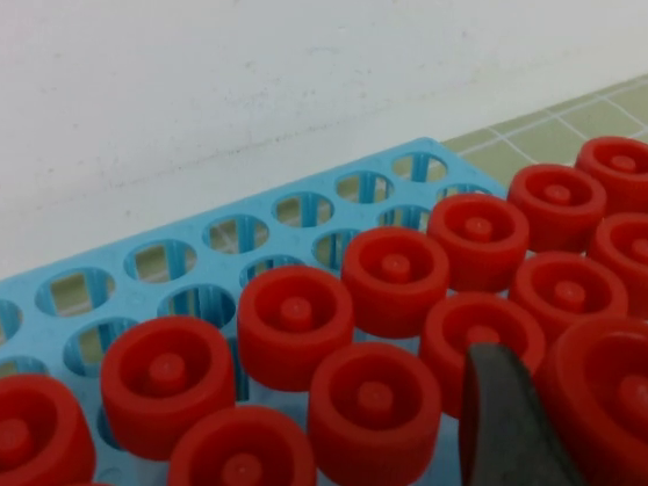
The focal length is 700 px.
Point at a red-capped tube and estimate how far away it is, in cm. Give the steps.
Location: (166, 371)
Endpoints: (110, 424), (221, 334)
Apparent span = sqrt((221 - 110)**2 + (424 - 334)**2) = 143 px
True span ~ 3.0 cm
Depth = focal length * true span / apparent span = 700 * 3.0 / 143 = 14.7 cm
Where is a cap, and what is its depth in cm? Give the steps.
Location: (394, 269)
Endpoints: (344, 283), (446, 283)
Apparent span = 446 - 344 = 102 px
True span ~ 2.5 cm
Depth = focal length * true span / apparent span = 700 * 2.5 / 102 = 17.2 cm
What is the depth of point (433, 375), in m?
0.15
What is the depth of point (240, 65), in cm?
32.2
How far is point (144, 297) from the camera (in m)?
0.25
